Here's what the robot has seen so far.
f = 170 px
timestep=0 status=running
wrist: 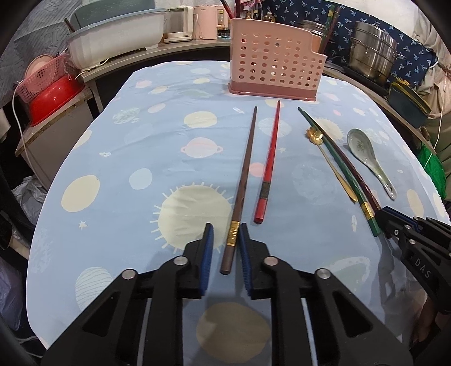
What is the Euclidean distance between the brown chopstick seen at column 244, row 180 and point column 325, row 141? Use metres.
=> 0.142 metres
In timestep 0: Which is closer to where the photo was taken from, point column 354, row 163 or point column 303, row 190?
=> Point column 303, row 190
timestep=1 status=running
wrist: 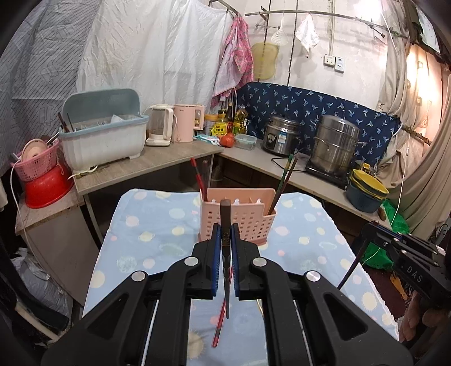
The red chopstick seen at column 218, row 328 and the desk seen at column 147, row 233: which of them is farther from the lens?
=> The desk
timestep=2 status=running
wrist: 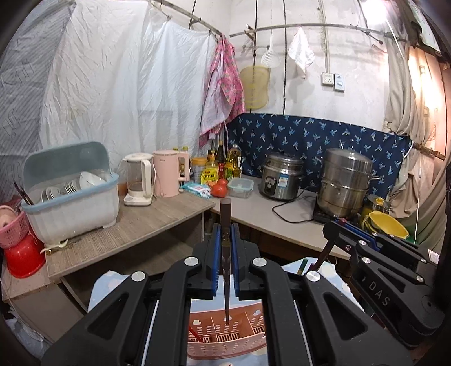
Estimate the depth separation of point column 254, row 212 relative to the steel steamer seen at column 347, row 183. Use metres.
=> 0.209 metres
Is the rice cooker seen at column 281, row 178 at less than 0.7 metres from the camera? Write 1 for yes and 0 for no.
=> 0
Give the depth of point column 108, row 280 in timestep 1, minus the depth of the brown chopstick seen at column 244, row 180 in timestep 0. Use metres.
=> 0.109 metres
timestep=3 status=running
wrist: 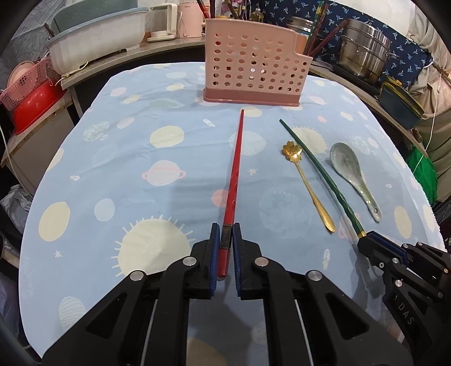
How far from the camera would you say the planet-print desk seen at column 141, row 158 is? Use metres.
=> 0.184 metres
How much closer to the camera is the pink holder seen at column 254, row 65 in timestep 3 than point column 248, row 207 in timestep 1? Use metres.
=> 0.147 metres
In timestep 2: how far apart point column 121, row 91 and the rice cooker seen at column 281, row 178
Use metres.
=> 0.956 metres
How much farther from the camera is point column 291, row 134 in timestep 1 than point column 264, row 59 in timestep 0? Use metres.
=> 0.829 metres
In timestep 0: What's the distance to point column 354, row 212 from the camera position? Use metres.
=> 0.140 metres
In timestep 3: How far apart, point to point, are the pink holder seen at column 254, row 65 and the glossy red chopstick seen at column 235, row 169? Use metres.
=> 0.183 metres
